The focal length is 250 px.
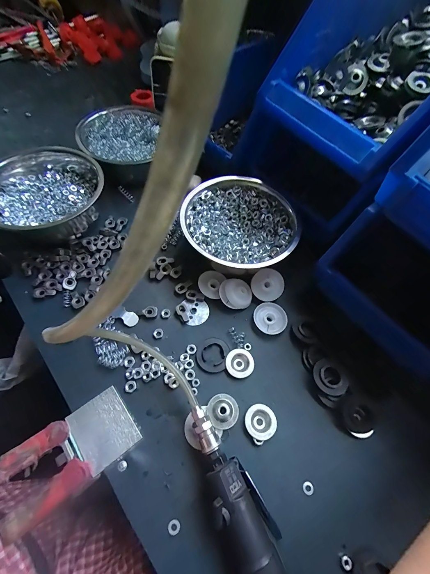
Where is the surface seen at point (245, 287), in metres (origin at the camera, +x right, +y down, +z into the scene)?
(0.047, 0.000, 0.388)

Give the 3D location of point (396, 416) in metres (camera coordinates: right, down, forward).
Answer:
(0.223, 0.159, 0.307)

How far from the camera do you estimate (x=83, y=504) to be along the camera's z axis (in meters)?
0.378

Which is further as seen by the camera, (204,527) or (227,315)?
(227,315)

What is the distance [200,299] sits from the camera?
38.7 cm

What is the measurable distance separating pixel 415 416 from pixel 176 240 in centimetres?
41.6

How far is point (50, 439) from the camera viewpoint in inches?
10.47

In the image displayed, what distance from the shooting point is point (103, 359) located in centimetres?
33.1

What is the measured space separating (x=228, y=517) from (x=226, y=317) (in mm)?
224

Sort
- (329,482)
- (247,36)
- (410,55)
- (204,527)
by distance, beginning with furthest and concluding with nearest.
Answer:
(247,36) → (410,55) → (329,482) → (204,527)

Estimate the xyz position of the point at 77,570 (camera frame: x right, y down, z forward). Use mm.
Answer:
(-168, 345, 304)

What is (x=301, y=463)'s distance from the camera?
29.9cm

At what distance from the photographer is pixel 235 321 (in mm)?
376

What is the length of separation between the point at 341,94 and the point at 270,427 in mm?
472

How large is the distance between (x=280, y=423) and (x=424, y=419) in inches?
6.59

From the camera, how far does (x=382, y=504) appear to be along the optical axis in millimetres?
274

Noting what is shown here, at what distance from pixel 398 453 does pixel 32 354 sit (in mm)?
618

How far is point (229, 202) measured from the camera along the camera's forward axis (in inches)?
16.60

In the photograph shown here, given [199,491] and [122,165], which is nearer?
[199,491]

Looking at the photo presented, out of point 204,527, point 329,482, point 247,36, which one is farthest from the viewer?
point 247,36

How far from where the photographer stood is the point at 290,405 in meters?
0.326

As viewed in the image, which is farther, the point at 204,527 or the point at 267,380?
the point at 267,380

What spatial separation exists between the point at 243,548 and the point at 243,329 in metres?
0.226
